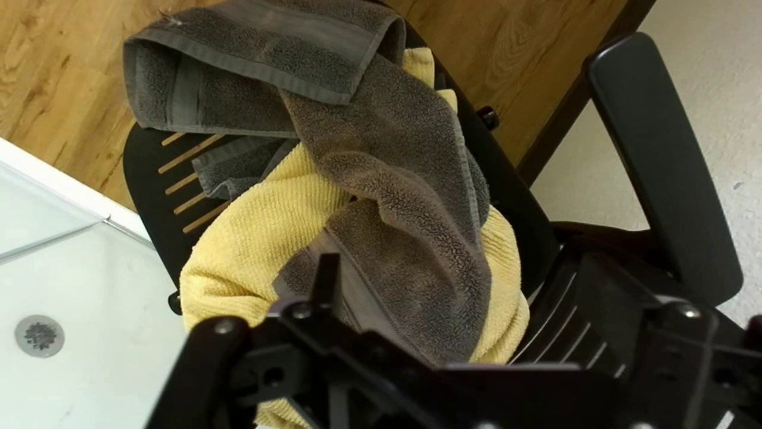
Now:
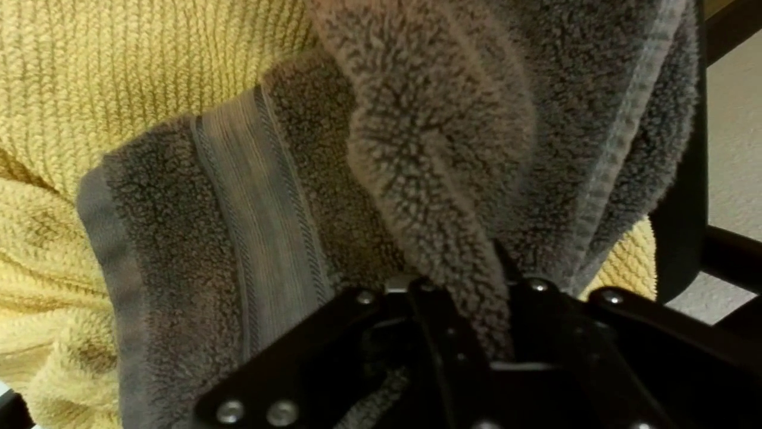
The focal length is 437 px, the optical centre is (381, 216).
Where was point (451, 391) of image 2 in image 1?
on the gripper
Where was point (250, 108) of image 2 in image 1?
[325, 235]
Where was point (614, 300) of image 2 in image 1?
on the gripper
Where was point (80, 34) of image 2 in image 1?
[256, 228]
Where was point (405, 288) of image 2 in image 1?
on the gripper
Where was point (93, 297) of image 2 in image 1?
hidden
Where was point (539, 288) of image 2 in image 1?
on the gripper
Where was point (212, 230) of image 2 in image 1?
hidden
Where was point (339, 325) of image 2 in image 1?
on the gripper
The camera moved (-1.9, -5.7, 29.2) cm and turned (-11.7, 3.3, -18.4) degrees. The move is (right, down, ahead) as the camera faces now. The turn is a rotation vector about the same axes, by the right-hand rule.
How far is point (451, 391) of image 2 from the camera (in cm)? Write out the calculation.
In image 1: it moves with the camera, so can't triangulate
Estimated depth ≈ 7.8 cm
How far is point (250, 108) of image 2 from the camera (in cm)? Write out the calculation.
In image 1: (325, 235)
Lens distortion: small
Without the rotation = (325, 235) rotated by (11.7, -3.3, 18.4) degrees = (310, 123)
Parallax in x = 310 - 250 = 60 px
Pixels from centre = 310 - 381 = -71 px
Depth = (focal length * move right - pixels from centre * move ahead) / parallax = (437 * (-1.9) - (-71) * 29.2) / 60 = (-830.3 - (-2073.2)) / 60 = 1242.9 / 60 = 20.7 cm
